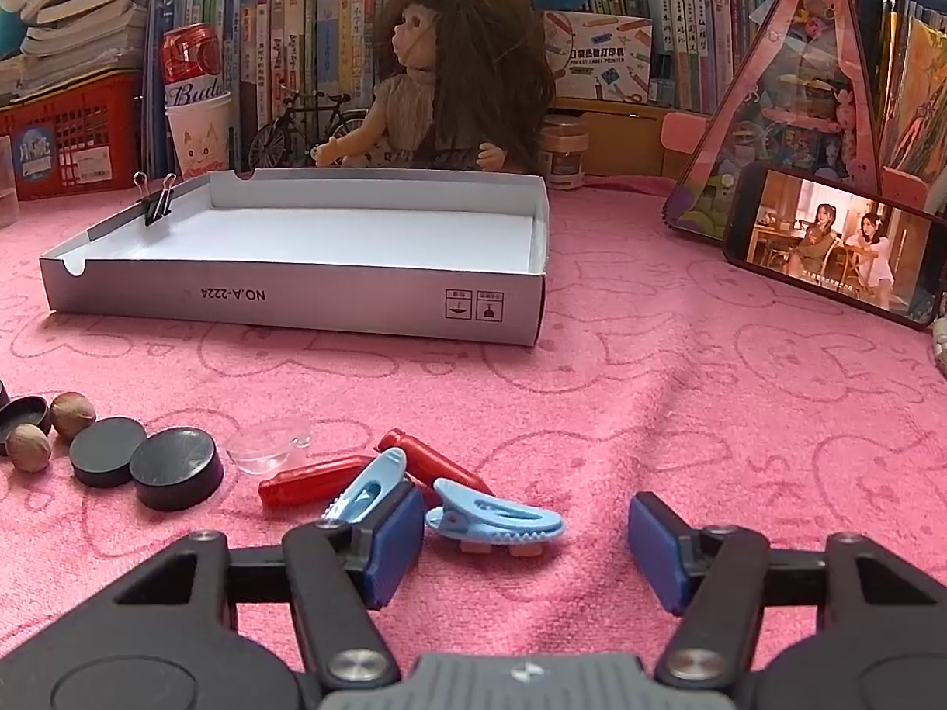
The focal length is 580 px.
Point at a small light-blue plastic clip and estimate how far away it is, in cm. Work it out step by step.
Location: (469, 515)
Edges: (441, 506), (551, 540)
Size in pixels = √((551 - 441)² + (540 - 506)²) = 115 px
Actual size ≈ 3.3 cm
Distance = focal length · actual size / size in pixels = 580 · 3.3 / 115 = 16.6 cm
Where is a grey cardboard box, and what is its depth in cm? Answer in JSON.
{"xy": [365, 280], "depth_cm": 25.8}
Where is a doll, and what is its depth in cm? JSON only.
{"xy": [465, 91], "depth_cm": 47.2}
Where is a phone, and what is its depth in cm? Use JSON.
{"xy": [879, 256], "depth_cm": 35.0}
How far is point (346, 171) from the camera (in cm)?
45.4
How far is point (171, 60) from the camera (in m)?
0.47
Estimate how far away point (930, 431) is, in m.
0.23
